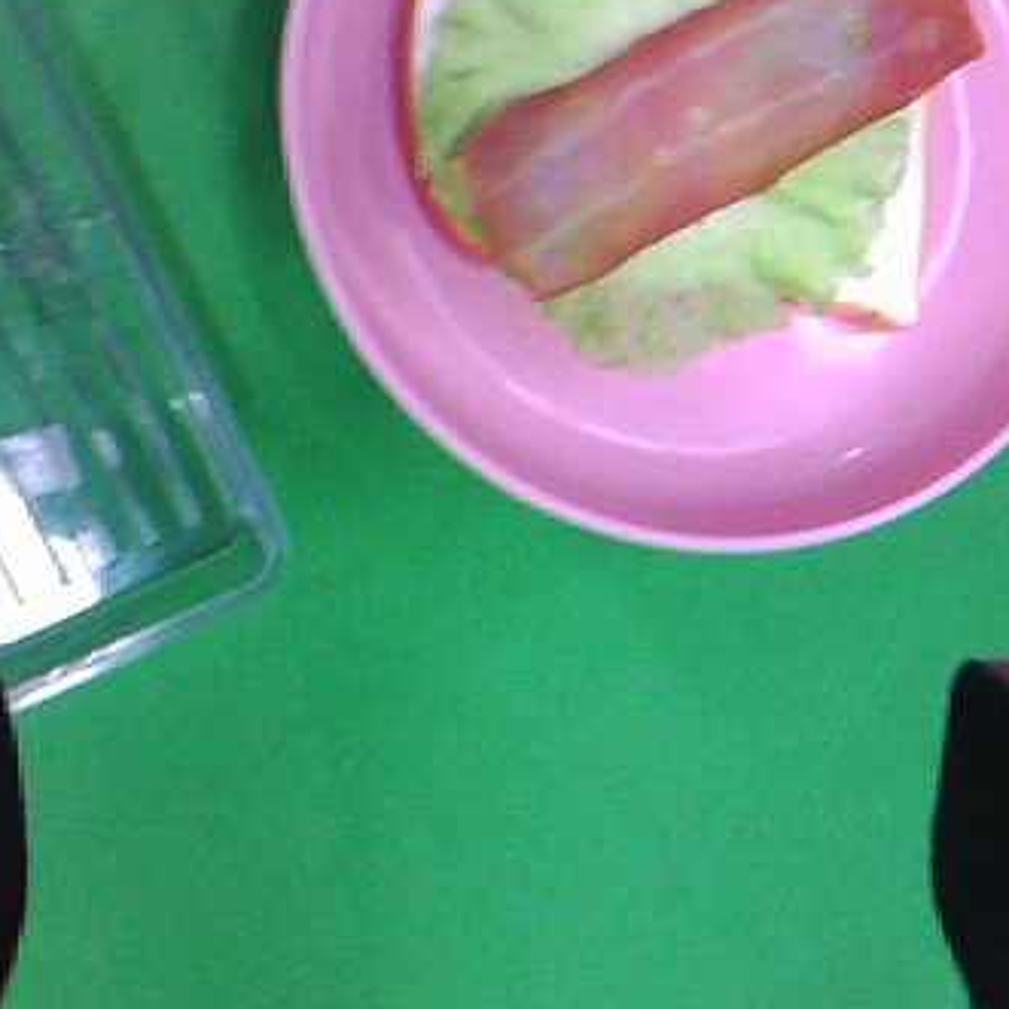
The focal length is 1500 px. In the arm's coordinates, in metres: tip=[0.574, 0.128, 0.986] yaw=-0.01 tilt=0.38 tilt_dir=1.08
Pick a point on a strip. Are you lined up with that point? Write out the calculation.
Strip: pixel (586, 172)
Where the gripper would land: (265, 479)
Offset right in the picture ≈ 0.071 m
Offset up in the picture ≈ 0.074 m
Picture right, in the arm's axes = (cos(yaw), sin(yaw)) = (cos(-0.01), sin(-0.01)) = (1.000, -0.010)
Picture up, in the arm's axes = (-sin(yaw), cos(yaw)) = (0.010, 1.000)
Move = offset right * picture right + offset up * picture up = 0.071 * (1.000, -0.010) + 0.074 * (0.010, 1.000) = (0.072, 0.073) m
Goal = tip + move = (0.574, 0.128) + (0.072, 0.073) = (0.646, 0.201) m
Length of the move = sqrt(0.072^2 + 0.073^2) = 0.103 m
Lined up (within 0.02 m)? 0.103 >= 0.02, so no
